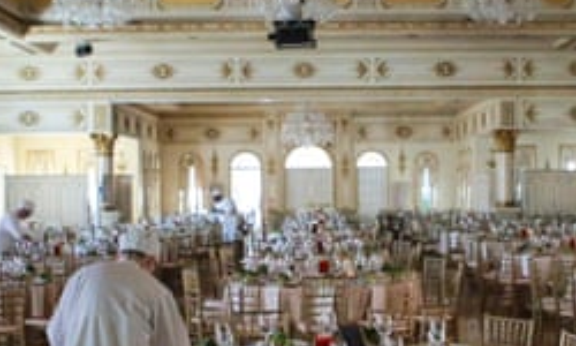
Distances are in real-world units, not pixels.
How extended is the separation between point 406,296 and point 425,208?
19.7 m

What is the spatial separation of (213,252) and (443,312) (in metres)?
8.43

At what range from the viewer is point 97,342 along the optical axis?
3695 mm

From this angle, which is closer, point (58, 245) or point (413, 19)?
point (58, 245)

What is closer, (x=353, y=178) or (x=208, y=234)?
(x=208, y=234)

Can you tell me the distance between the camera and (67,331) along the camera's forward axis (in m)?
3.77

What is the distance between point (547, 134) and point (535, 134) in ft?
1.19

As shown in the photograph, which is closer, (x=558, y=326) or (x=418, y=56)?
(x=558, y=326)

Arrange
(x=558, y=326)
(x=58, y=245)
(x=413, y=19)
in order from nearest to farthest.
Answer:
(x=558, y=326)
(x=58, y=245)
(x=413, y=19)

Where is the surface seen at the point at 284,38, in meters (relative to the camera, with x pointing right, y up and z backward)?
(-0.04, 1.86, -13.23)

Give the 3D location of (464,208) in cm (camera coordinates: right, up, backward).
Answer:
(507, -103, -2705)

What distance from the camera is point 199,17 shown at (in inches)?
708

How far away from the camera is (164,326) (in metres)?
3.77

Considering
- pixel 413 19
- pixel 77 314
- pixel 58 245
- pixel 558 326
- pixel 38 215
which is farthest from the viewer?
pixel 38 215

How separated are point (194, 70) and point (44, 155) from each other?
27.5ft

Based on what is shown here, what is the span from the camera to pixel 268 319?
291 inches

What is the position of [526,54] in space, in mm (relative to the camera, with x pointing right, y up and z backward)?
(4867, 2415, -19237)

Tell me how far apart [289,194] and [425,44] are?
10.7 m

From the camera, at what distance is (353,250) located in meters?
13.0

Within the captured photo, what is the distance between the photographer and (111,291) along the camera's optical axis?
12.2 ft

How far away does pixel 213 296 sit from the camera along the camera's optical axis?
13.5 m

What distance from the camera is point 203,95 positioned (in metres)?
19.6

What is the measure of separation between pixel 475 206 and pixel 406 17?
29.1ft
